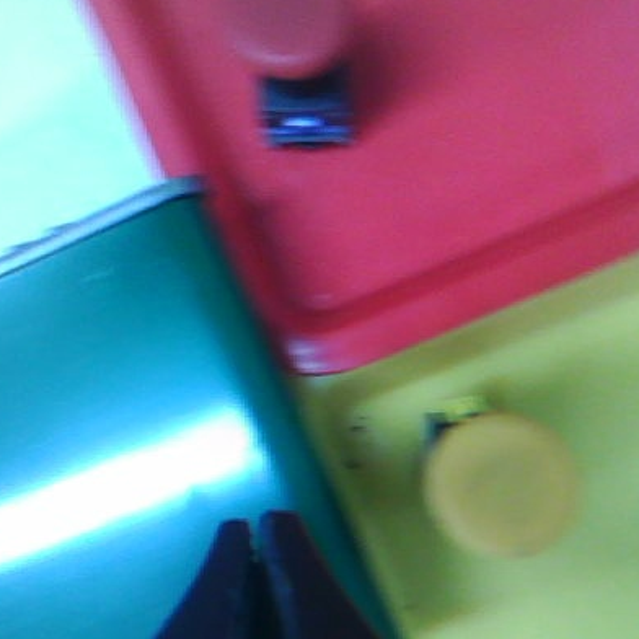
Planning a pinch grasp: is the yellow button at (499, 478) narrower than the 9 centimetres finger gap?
Yep

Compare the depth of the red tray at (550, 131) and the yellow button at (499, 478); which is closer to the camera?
The yellow button

